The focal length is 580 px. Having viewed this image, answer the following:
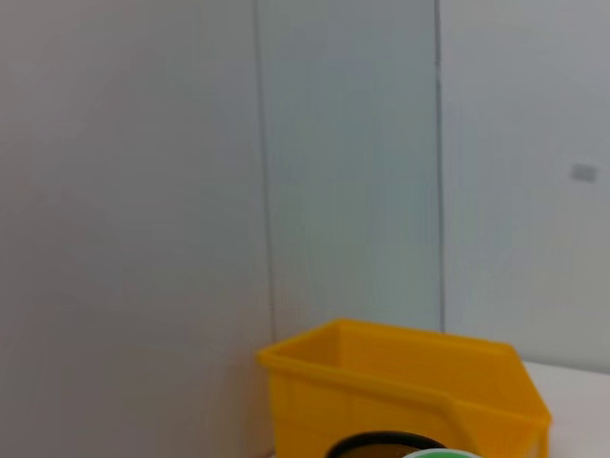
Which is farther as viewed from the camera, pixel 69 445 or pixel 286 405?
pixel 286 405

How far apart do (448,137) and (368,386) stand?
524mm

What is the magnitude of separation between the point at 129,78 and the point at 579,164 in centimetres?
60.5

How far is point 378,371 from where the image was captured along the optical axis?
1.942ft

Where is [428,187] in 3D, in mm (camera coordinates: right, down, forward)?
(193, -66, 866)

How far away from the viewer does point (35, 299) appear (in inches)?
15.47

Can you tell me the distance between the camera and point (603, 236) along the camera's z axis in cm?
77.4

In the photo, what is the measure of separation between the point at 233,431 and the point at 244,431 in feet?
0.052

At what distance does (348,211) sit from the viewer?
0.693m

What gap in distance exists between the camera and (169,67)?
475 mm

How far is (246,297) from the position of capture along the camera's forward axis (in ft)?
1.815

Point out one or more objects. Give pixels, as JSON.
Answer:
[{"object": "trash can", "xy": [400, 381]}]

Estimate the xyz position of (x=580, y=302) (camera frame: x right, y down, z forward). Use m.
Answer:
(0.383, 0.097, 0.797)

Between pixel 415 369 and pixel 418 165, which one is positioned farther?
pixel 418 165

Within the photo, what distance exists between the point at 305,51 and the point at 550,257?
0.454 meters

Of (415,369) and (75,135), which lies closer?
(75,135)

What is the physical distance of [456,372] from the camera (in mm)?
545

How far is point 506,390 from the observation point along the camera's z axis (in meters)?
0.520
